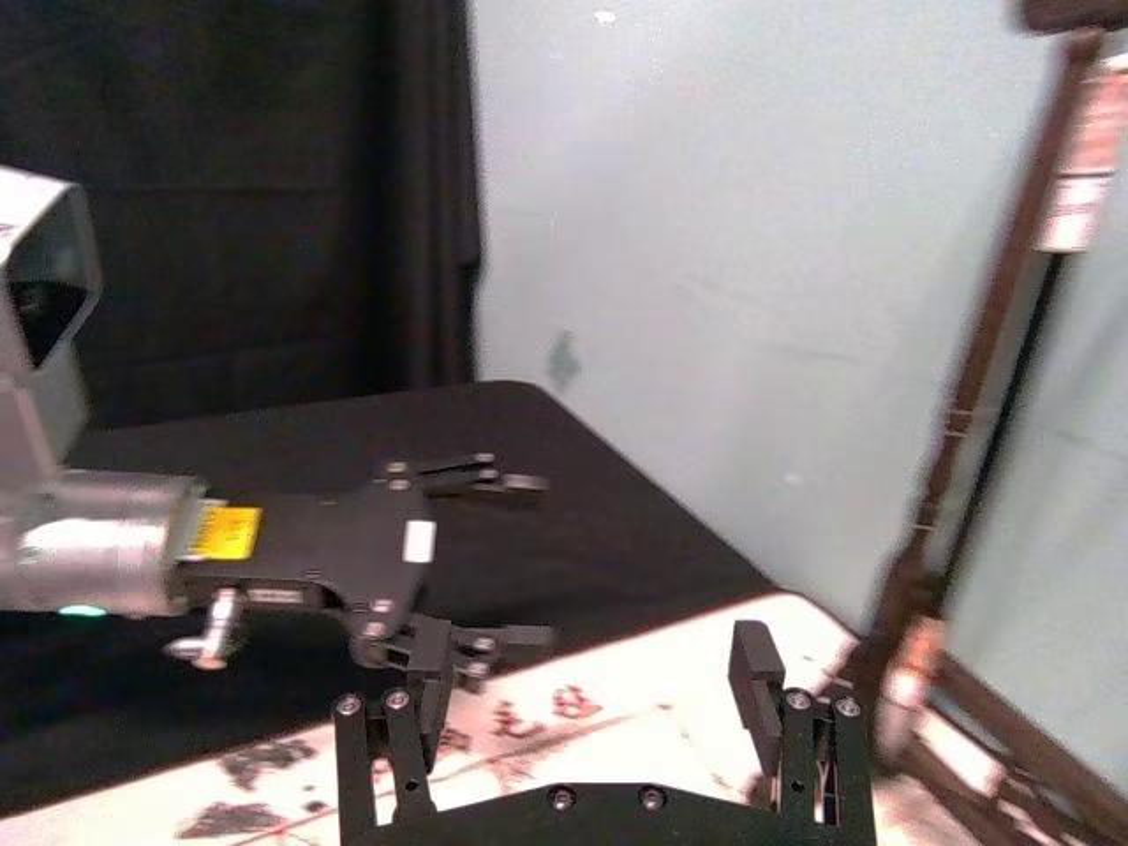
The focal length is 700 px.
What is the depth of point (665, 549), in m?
0.516
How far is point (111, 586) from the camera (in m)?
0.250
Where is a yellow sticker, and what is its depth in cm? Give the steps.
Location: (230, 529)
Edges: (200, 532), (257, 535)
Apparent size = √((257 - 200)² + (535 - 532)²) = 57 px
Real size ≈ 2.1 cm
Depth = focal length · real size / apparent size = 700 · 2.1 / 57 = 25.8 cm
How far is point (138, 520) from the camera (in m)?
0.253
